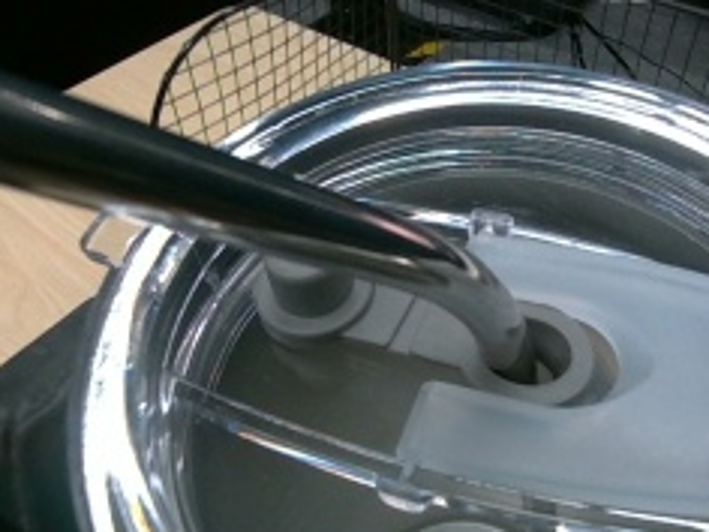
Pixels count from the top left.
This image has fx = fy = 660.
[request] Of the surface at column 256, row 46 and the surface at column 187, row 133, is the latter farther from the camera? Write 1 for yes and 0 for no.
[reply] 0
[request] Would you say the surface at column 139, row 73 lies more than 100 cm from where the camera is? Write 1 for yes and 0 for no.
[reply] 0
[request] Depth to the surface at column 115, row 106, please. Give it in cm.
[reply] In camera coordinates, the surface at column 115, row 106 has a depth of 57.2 cm.
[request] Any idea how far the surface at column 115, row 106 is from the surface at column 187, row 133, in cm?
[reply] The 3D distance between the surface at column 115, row 106 and the surface at column 187, row 133 comes to 7.9 cm.
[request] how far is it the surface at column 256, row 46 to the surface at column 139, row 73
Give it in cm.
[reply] A string stretched from the surface at column 256, row 46 to the surface at column 139, row 73 would measure 10.6 cm.
